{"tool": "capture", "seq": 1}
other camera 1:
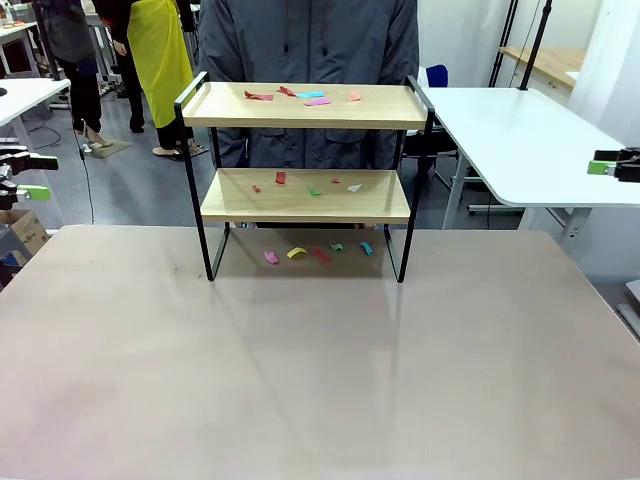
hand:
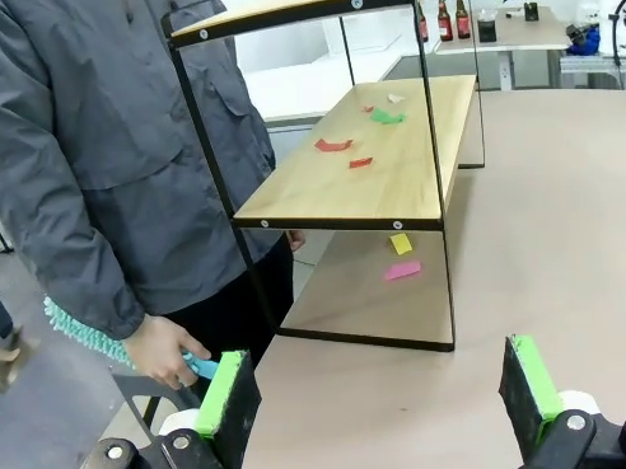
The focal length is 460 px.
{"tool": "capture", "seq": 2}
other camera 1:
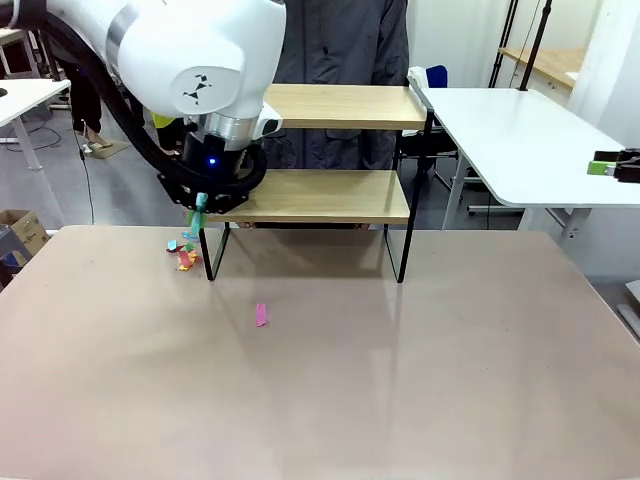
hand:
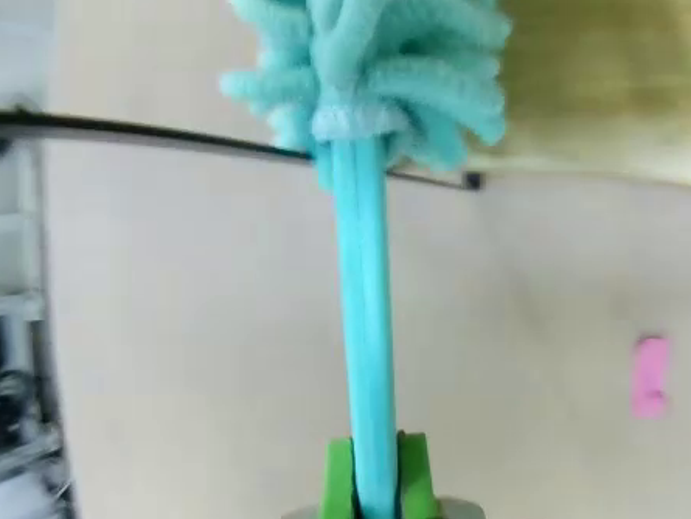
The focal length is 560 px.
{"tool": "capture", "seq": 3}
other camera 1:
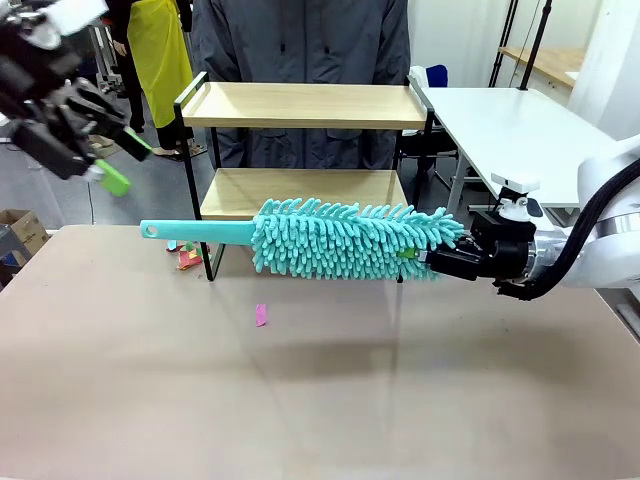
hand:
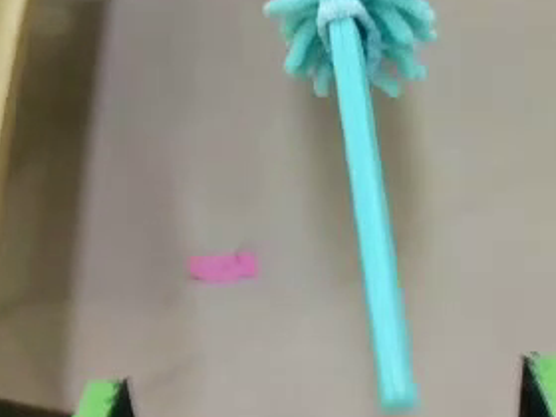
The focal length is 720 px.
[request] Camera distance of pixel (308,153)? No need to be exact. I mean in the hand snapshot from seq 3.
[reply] about 21 inches
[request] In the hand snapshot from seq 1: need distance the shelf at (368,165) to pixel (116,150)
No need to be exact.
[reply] about 11 inches
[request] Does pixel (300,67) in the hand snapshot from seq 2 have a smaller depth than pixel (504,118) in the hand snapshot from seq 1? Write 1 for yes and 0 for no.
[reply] 1
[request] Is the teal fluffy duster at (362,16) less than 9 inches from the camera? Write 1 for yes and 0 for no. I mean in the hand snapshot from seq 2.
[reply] 1
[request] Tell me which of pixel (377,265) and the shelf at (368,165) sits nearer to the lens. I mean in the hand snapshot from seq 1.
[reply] the shelf at (368,165)
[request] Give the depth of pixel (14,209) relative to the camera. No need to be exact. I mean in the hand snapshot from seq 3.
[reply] about 22 inches
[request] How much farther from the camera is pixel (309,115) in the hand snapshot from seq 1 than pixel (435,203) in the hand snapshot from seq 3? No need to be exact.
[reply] 27 inches
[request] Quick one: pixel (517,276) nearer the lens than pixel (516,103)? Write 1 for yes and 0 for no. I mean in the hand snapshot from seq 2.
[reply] 0
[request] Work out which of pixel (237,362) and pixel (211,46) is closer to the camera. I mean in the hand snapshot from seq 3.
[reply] pixel (237,362)
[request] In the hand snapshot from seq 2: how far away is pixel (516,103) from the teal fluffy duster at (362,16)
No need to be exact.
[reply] about 3 inches
